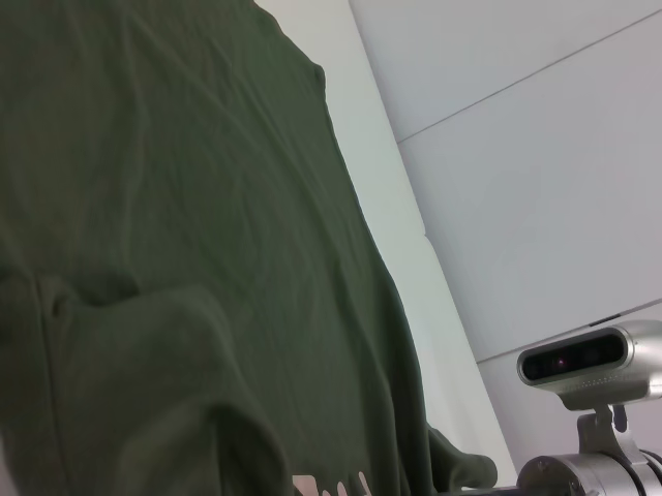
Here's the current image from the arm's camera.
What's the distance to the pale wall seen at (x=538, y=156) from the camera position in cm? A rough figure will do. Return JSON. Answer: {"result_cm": 93}
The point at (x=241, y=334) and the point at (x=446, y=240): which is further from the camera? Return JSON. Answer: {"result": "point at (x=446, y=240)"}
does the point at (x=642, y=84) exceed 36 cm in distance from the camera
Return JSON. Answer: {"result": true}
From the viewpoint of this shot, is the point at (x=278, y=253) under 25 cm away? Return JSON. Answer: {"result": false}
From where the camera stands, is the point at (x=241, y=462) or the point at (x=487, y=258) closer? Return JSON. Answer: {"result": "point at (x=241, y=462)"}
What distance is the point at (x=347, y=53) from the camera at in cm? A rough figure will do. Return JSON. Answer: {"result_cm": 94}
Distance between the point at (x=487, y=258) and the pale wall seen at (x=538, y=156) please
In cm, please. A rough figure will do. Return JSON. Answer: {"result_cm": 17}
